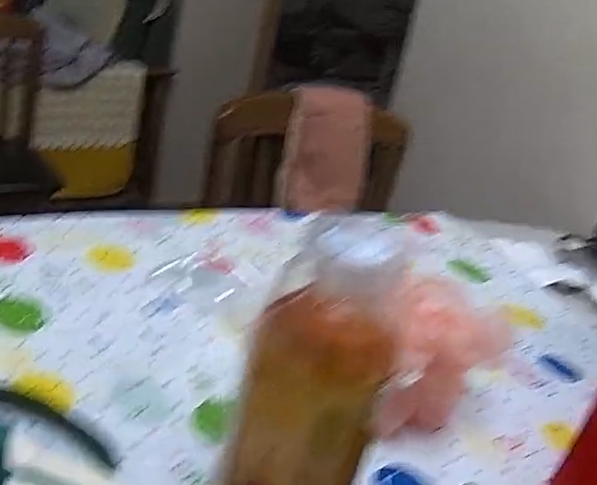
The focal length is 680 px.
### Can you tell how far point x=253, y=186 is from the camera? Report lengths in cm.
127.4 centimetres

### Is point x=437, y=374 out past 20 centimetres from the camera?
yes

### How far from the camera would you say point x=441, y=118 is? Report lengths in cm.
128.0 centimetres

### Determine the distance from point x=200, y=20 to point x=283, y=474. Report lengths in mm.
2028 millimetres

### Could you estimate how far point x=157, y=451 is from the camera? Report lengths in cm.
37.9 centimetres

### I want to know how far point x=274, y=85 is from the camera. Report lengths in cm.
349.2 centimetres

